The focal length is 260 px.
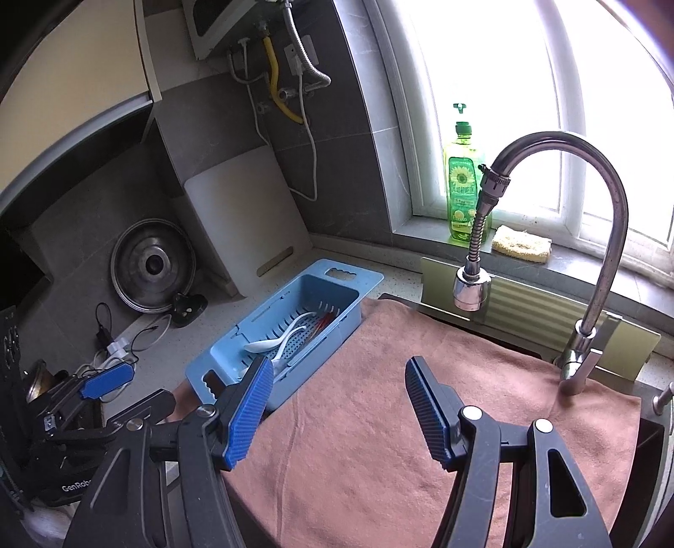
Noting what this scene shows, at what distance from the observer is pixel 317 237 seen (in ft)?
2.563

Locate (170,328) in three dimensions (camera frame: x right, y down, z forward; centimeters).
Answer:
(-51.1, 10.7, 67.0)

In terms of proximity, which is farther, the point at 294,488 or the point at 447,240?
the point at 447,240

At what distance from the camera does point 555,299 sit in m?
0.295

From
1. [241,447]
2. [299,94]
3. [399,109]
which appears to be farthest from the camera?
[399,109]

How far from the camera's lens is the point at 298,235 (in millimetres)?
770

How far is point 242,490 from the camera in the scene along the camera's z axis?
266mm

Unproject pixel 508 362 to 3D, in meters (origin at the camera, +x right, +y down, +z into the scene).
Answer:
(0.255, 0.104, 0.321)

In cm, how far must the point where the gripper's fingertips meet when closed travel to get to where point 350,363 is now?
29.4

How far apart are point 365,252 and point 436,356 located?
38.0 centimetres

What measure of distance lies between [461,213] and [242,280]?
22.10 inches

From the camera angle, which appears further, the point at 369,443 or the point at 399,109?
the point at 399,109

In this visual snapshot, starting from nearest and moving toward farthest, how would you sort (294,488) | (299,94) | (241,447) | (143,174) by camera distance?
(241,447), (294,488), (299,94), (143,174)

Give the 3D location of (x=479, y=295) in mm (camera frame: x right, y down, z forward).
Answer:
(187, 3, 312)

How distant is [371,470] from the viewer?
10.32 inches

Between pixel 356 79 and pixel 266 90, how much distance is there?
0.258 m

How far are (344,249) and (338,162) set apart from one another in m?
0.251

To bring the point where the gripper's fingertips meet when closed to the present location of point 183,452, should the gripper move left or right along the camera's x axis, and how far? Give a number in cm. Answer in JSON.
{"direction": "left", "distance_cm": 4.7}

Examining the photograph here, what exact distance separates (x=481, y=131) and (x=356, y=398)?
578mm

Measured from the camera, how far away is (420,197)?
60.6 cm

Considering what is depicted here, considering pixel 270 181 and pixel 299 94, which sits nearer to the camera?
pixel 299 94

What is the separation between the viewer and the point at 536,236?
0.407 m

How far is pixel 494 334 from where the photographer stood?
397mm

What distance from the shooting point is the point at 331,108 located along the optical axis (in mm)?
460

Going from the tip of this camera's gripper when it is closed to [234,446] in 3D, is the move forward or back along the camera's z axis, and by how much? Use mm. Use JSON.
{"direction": "back", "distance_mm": 60}

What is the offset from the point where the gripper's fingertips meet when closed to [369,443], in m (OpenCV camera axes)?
(0.038, 0.156, 0.163)

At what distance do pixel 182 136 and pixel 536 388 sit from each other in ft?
2.831
